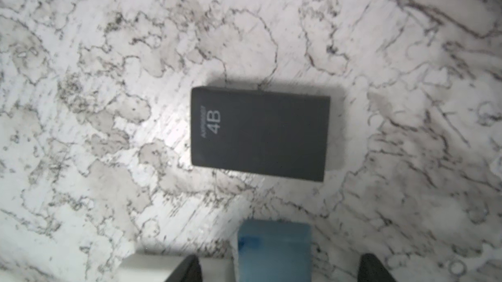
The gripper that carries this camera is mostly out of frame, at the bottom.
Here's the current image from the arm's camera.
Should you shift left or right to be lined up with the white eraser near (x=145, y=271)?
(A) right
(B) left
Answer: (B) left
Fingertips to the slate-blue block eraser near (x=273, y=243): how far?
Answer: 11 mm.
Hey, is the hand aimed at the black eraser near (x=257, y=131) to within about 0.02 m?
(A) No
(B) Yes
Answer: (A) No
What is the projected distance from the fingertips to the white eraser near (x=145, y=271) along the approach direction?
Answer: 6 mm.
